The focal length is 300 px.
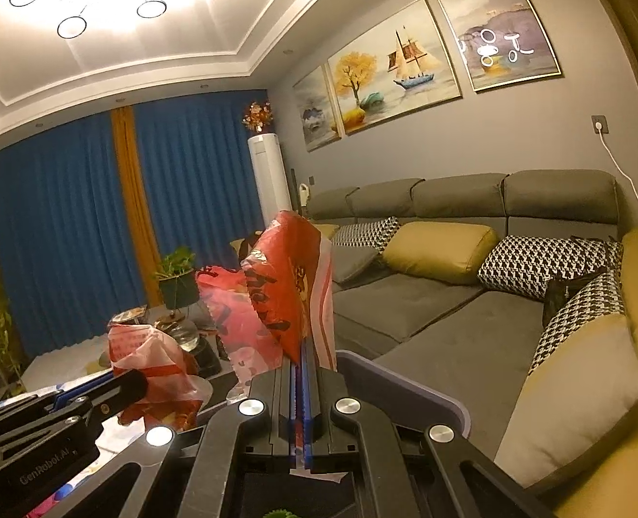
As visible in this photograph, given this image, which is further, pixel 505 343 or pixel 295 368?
pixel 505 343

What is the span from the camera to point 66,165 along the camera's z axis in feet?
7.117

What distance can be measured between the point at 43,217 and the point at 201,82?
2.211 meters

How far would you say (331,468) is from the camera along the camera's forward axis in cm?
6.5

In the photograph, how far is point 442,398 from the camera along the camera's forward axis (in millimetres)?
209

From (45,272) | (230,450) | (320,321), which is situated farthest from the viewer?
(45,272)

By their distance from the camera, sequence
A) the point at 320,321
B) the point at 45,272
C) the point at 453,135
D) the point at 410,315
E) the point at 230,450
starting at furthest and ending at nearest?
the point at 45,272 > the point at 453,135 > the point at 410,315 > the point at 320,321 > the point at 230,450

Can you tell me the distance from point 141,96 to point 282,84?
1.572 m

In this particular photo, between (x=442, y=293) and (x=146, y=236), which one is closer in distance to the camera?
(x=442, y=293)

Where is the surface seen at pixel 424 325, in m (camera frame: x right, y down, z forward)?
(0.395, 0.241, 1.043)

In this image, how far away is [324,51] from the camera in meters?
2.256

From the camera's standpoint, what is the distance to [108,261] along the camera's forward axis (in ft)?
8.245

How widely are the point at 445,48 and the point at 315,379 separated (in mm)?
2017

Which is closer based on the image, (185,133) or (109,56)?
(109,56)

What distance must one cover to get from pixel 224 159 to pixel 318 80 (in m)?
1.376

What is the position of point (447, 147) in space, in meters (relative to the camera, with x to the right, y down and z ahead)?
(0.813, -0.704, 1.660)

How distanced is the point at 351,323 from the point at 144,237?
2.474 metres

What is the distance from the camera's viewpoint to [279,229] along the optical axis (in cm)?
14.6

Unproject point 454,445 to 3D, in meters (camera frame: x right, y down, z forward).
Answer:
(0.035, 0.046, 0.059)

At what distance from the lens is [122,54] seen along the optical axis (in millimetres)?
1785

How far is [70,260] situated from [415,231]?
3.130 m

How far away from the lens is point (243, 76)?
278.6 centimetres

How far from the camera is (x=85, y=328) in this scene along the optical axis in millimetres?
2373
